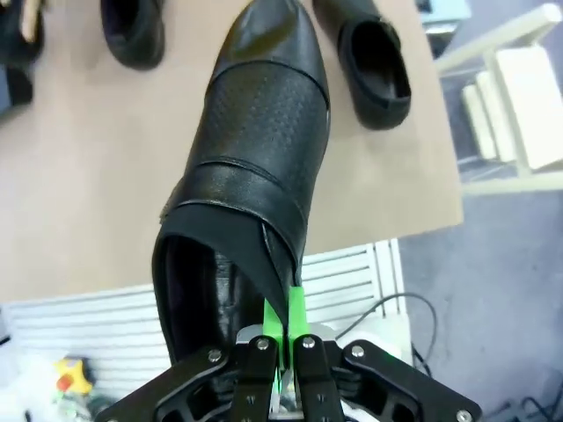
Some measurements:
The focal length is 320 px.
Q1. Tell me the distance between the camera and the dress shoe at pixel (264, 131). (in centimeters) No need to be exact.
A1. 15

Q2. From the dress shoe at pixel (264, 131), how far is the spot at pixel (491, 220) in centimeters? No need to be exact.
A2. 152

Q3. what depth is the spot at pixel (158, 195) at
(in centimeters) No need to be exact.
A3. 44

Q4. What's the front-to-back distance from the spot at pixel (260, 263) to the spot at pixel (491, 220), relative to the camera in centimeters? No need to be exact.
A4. 116

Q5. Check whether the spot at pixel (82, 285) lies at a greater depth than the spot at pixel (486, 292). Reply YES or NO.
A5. NO

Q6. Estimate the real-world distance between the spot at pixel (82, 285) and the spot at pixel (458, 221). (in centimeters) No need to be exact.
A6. 61

